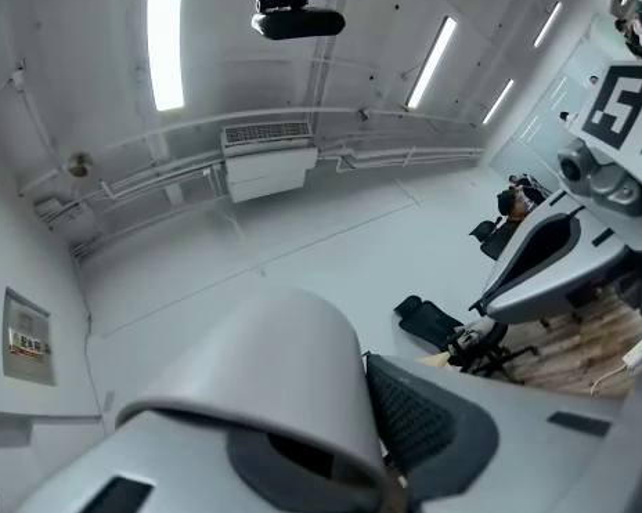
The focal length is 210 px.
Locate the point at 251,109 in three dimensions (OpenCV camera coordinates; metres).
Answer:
(-0.806, -1.600, 2.009)

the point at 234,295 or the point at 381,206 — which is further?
the point at 381,206

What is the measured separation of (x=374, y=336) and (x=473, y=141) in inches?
226.77

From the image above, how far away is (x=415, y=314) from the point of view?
1.847 meters

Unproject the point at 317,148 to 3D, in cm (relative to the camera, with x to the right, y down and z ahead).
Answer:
(-5.8, -116.2, 211.6)

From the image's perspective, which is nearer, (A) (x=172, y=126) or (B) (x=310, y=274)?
(A) (x=172, y=126)

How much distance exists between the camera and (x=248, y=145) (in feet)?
5.835

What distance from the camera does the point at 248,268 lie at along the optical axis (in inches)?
78.77

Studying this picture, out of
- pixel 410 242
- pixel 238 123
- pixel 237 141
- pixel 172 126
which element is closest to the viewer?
pixel 172 126

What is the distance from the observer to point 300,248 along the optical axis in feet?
7.315

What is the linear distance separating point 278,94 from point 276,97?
0.044 m

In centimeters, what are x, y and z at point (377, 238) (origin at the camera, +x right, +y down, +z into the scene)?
(68.4, -22.3, 249.0)

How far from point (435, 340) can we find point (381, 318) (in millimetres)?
556

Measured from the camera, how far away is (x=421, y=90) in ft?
6.677

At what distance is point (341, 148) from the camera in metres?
2.410

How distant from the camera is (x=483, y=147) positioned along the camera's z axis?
166.80 inches

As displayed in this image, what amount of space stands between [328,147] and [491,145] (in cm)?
493.8

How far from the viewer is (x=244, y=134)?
1.675m

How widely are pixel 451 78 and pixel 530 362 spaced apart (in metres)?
4.848

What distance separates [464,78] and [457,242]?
3.674 m

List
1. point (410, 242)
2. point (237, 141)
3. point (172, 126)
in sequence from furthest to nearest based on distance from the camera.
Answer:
point (410, 242) → point (237, 141) → point (172, 126)

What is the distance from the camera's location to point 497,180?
4.179 meters

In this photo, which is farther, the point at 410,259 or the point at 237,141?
the point at 410,259
